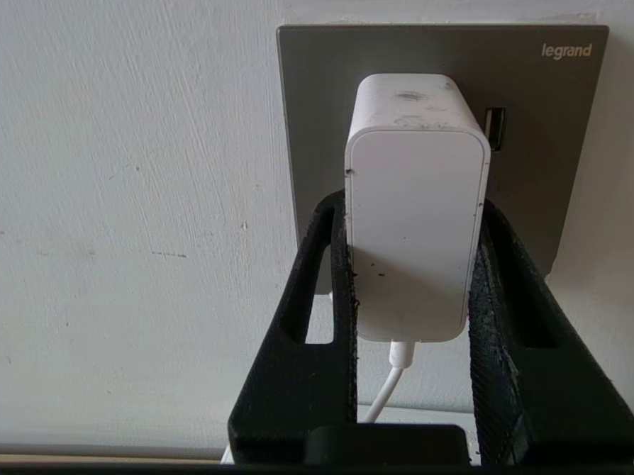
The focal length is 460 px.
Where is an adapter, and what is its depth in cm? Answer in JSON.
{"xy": [416, 205], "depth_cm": 10.0}
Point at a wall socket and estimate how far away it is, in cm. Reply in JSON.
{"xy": [550, 105], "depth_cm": 13.0}
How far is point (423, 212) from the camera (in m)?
0.101
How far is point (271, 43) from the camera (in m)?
0.133
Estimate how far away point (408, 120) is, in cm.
9.5
